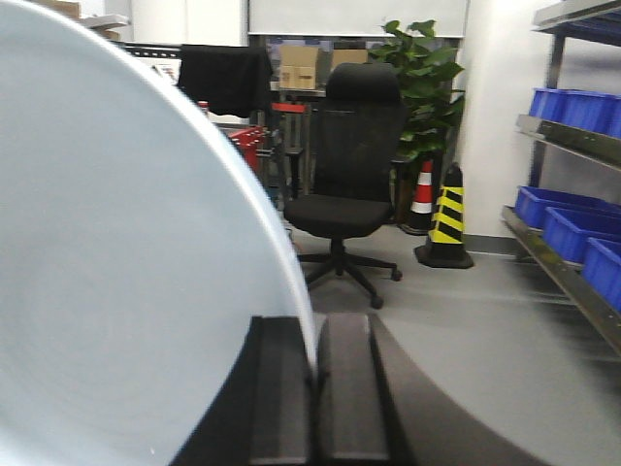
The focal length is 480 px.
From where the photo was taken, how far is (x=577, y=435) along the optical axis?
1.530 m

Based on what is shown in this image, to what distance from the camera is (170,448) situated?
0.147 m

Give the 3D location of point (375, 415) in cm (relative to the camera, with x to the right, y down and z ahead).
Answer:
(1.1, 3.4, 8.2)

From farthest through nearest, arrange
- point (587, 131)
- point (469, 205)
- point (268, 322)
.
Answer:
point (469, 205)
point (587, 131)
point (268, 322)

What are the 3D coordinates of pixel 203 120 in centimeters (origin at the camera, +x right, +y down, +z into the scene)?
(-2.5, -2.3, 11.5)

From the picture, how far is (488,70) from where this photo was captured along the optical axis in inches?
104.00

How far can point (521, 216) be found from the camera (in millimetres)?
2529

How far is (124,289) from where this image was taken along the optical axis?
144 mm

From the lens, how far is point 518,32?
254.2 centimetres

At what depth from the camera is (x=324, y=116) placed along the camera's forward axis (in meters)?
2.481

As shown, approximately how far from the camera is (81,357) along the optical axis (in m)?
0.155

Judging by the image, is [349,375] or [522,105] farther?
[522,105]

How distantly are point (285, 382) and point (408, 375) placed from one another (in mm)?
23

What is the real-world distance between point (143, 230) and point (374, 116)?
2351 mm

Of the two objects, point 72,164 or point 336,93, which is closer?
point 72,164

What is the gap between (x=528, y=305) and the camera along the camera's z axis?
2338 millimetres

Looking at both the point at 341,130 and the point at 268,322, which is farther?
the point at 341,130

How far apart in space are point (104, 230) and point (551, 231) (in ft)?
7.696

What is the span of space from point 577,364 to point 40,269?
7.097 feet

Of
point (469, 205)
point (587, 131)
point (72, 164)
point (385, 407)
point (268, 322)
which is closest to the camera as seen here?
point (385, 407)

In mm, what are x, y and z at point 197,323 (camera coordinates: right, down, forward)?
(-32, 31, 138)

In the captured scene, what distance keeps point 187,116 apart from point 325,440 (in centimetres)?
7.2

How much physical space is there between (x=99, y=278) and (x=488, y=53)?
2.838 meters
